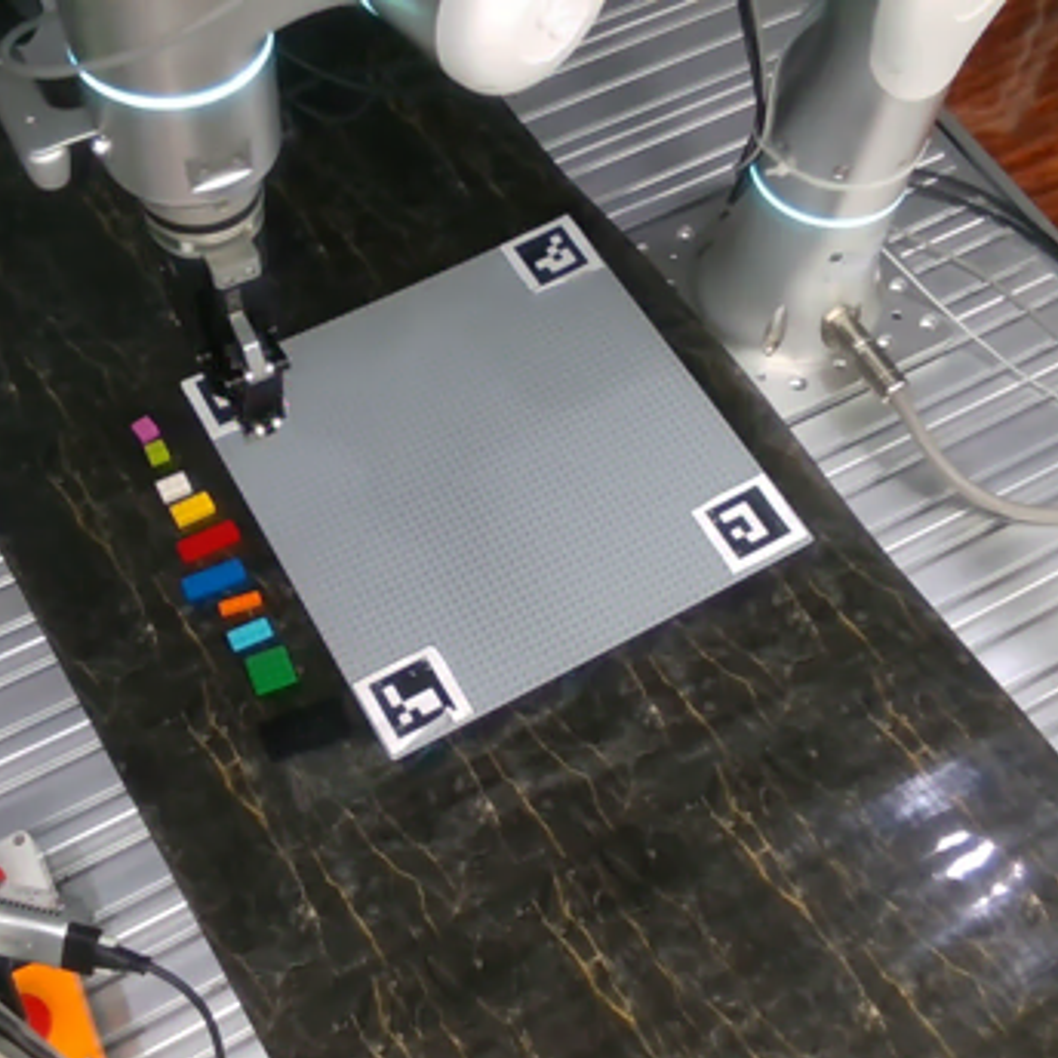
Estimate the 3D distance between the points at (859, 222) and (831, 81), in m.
0.14
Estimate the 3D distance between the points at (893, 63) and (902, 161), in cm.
11.6
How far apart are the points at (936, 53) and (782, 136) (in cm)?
13.4
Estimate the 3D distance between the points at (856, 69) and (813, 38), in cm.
4.3
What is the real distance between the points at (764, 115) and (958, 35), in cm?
16.6
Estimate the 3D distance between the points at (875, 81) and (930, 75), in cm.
3.8
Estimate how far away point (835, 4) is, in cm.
92.9
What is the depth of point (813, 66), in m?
0.98
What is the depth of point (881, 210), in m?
1.08
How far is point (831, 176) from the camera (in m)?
1.03
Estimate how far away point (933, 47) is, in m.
0.92
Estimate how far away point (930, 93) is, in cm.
97.5
